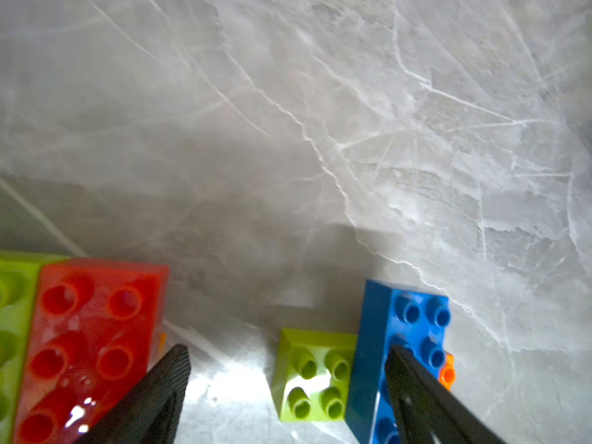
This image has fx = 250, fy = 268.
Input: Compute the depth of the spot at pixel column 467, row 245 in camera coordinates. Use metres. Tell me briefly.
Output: 0.171 meters or so.
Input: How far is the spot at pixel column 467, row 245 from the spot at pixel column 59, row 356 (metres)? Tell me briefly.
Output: That's roughly 0.210 meters.
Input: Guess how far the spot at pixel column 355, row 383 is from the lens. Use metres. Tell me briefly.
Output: Depth: 0.117 meters.
